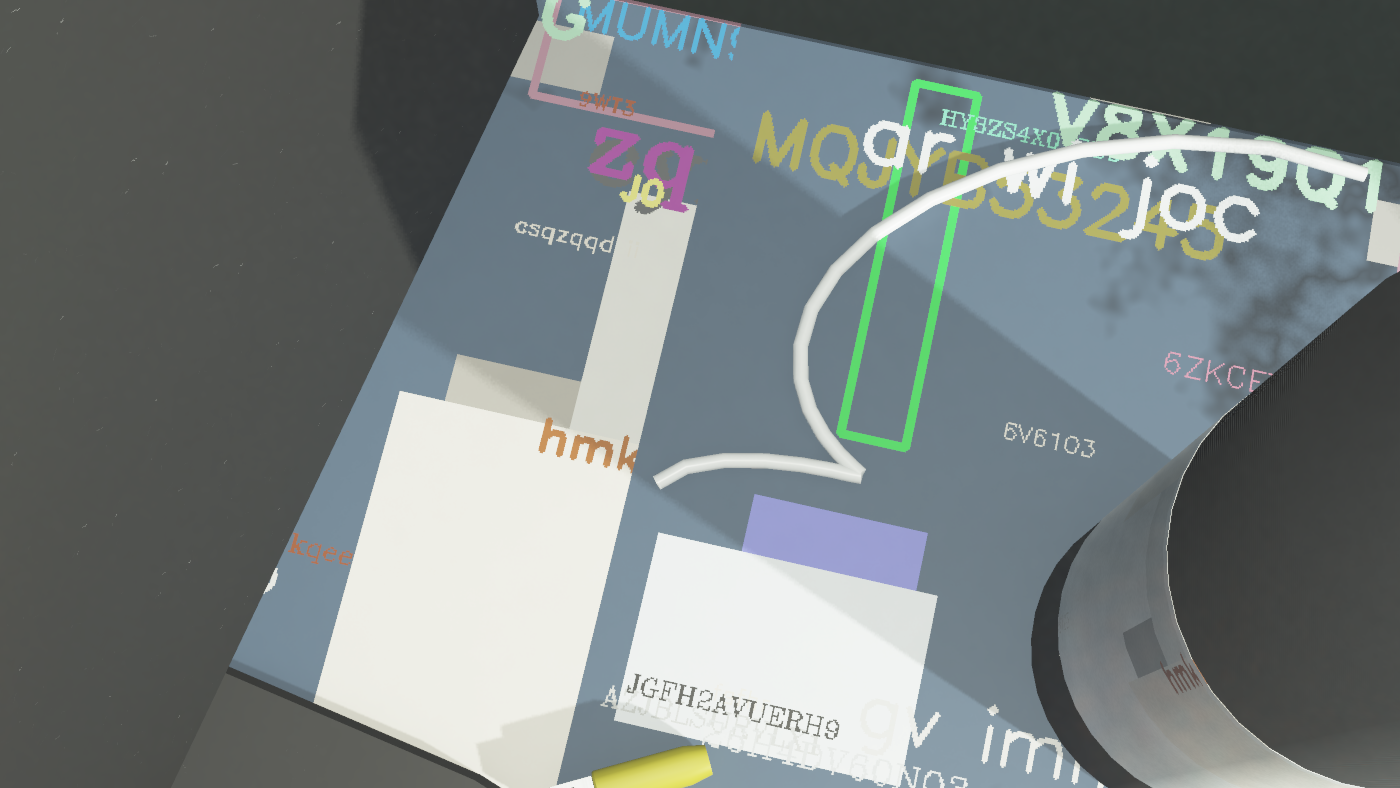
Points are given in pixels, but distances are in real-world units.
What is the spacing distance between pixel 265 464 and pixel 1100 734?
219 millimetres

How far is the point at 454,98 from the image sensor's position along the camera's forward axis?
43.8 cm

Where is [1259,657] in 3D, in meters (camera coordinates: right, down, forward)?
(0.100, 0.047, 0.335)

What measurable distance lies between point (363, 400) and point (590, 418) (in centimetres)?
6.6

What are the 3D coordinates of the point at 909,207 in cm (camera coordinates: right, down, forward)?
(6.2, -5.5, 55.5)

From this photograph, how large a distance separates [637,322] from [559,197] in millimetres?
46

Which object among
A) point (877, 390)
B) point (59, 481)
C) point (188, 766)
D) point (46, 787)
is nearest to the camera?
point (59, 481)

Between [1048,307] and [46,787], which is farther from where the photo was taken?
[1048,307]

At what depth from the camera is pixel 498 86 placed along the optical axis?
1.547 ft

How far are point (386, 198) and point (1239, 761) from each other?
221mm

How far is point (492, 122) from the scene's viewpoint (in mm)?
566

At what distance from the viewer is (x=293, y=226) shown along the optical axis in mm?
365

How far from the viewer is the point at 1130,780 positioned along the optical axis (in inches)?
19.19

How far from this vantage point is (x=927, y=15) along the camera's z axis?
3.491 ft

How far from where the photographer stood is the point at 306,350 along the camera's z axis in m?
0.404

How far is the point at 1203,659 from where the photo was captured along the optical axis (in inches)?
14.39

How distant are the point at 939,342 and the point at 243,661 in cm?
22.0

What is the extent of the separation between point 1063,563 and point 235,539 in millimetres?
229

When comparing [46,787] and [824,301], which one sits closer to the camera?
[46,787]

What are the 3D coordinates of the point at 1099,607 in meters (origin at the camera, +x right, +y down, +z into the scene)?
(0.094, 0.050, 0.439)

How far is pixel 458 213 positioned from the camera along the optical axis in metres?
0.558

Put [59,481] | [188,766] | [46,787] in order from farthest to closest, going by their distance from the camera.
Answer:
[188,766], [46,787], [59,481]

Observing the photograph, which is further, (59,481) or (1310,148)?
(1310,148)
